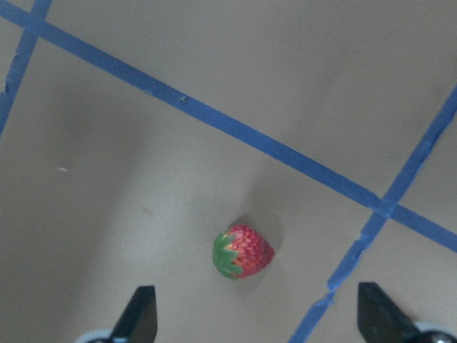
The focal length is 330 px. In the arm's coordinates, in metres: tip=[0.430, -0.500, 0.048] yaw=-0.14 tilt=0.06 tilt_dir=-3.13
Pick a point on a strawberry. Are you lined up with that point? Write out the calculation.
Strawberry: at (241, 253)
Where the gripper would land: (254, 271)
Offset right in the picture ≈ -0.008 m
Offset up in the picture ≈ 0.011 m
Picture right, in the arm's axes = (cos(yaw), sin(yaw)) = (cos(-0.14), sin(-0.14)) = (0.990, -0.140)
Picture up, in the arm's axes = (-sin(yaw), cos(yaw)) = (0.140, 0.990)
Move = offset right × picture right + offset up × picture up = -0.008 × (0.990, -0.140) + 0.011 × (0.140, 0.990) = (-0.006, 0.012) m
Goal = tip + move = (0.430, -0.500) + (-0.006, 0.012) = (0.424, -0.488) m
Distance to move = √((-0.006)² + 0.012²) = 0.013 m
Lined up (within 0.02 m)? 0.013 < 0.02, so yes
